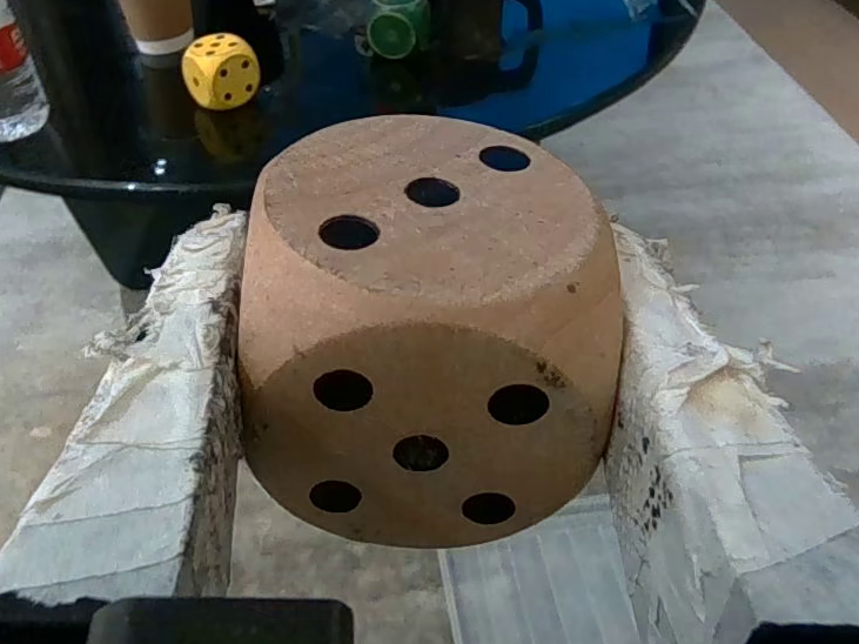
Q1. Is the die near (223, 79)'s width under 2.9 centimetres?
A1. no

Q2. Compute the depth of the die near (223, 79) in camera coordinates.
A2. 64.0 centimetres

